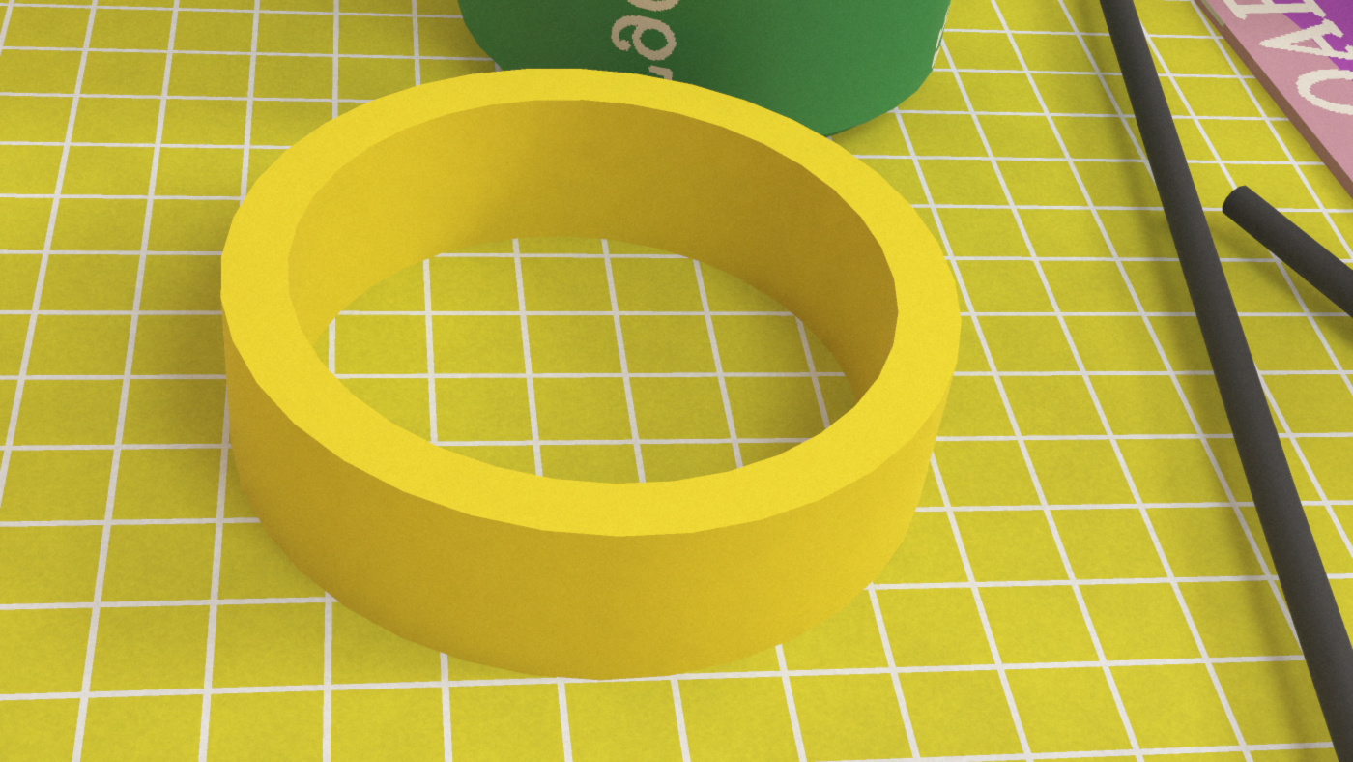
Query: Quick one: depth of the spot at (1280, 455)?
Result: That's 24.8 cm.
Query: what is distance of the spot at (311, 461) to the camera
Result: About 21.1 cm.
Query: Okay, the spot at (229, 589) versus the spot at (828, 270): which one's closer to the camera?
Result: the spot at (229, 589)
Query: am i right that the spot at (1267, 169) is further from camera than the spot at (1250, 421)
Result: yes
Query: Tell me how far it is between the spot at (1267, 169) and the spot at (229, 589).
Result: Roughly 18.6 cm.
